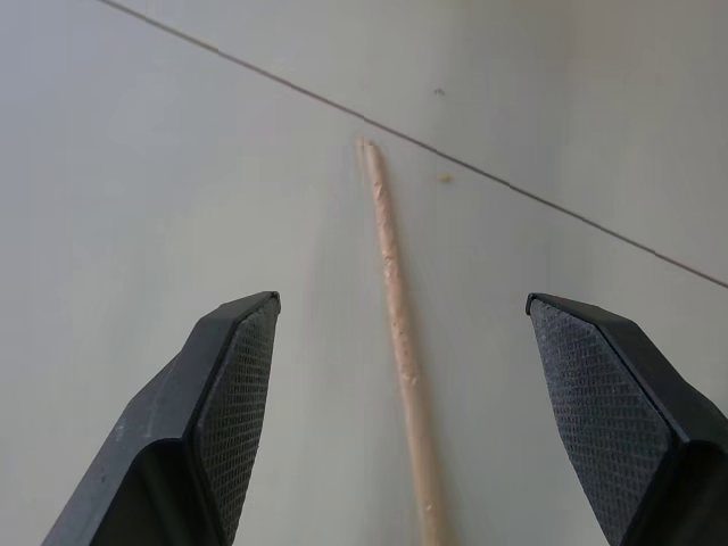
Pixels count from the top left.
Relative to the camera, pixel (204, 336) sits at a depth of 7.3cm.
Pixel (587, 491) has a depth from the camera of 7.7cm.
As the crow flies, pixel (405, 488) to pixel (587, 491) is 7.9cm.
The z-distance from the camera to pixel (410, 284) is 16.0cm.
In this image, the depth of pixel (372, 361) is roughly 15.2cm.
